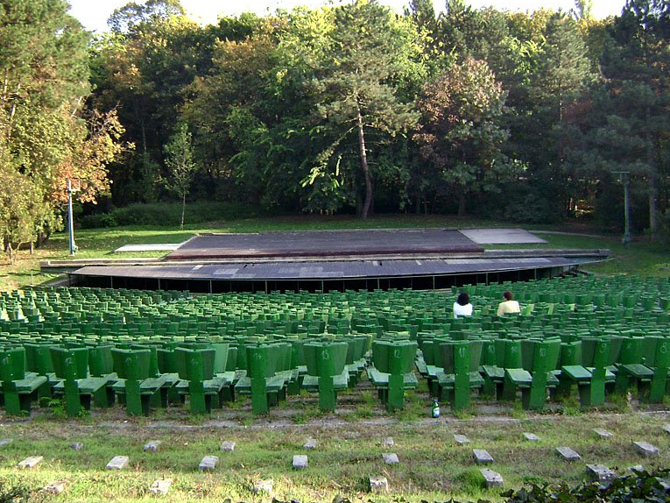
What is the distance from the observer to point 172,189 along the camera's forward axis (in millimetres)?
52905

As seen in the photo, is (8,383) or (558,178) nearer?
(8,383)

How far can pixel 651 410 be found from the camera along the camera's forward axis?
8.25 m

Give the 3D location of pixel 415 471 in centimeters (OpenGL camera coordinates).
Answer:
(64, -175, -581)

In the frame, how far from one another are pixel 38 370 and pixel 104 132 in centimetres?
3868

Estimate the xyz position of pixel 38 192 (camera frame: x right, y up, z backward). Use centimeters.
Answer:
(-1469, 293, -3655)

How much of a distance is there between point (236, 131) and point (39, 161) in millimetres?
17794

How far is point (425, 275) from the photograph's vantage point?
28.0 metres

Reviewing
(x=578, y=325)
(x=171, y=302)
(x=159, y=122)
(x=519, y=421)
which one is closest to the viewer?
(x=519, y=421)

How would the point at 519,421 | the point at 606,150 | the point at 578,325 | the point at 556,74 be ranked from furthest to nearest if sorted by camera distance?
the point at 556,74, the point at 606,150, the point at 578,325, the point at 519,421

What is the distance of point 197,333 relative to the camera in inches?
465

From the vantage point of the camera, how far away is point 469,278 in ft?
95.6

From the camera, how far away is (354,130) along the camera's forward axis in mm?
49367

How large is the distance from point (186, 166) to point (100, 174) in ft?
23.0

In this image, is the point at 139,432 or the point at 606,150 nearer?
the point at 139,432

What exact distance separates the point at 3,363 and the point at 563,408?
6.61 m

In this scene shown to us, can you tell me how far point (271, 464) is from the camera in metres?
6.12

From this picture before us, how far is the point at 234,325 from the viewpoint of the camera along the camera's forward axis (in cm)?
1267

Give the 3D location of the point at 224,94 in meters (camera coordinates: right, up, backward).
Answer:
(-8.20, 11.69, -54.49)

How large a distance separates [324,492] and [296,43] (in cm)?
4685

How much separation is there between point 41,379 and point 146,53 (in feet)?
175

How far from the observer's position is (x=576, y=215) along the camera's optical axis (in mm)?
54331
